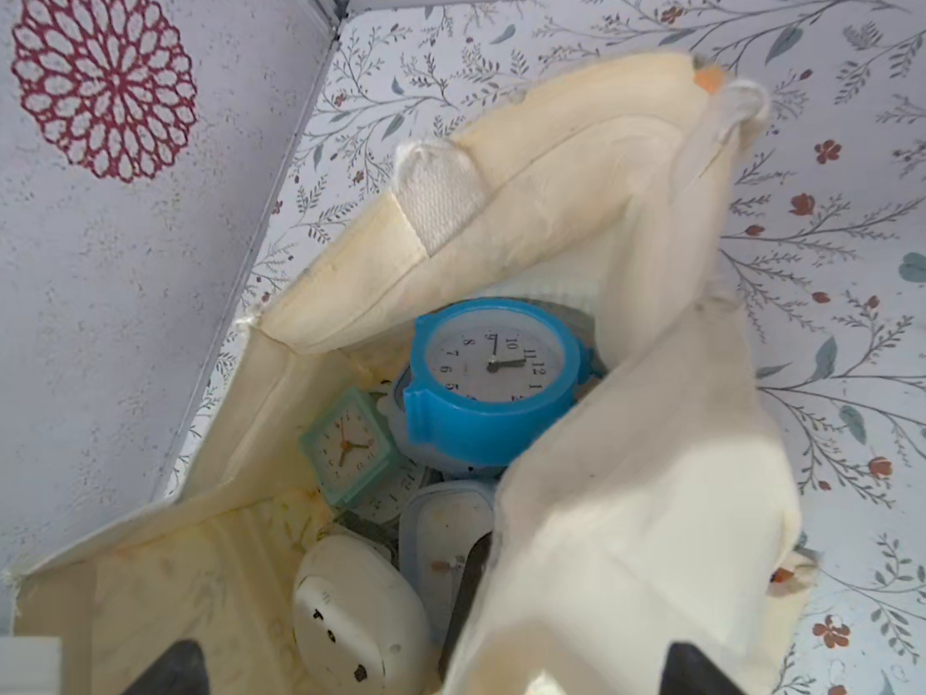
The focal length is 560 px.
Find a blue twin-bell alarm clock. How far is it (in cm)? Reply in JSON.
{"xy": [499, 362], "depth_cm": 33.5}
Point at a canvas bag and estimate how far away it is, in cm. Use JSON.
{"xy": [571, 202], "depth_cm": 25.5}
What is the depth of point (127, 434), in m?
0.609
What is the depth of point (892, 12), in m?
0.393
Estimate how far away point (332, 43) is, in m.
0.703
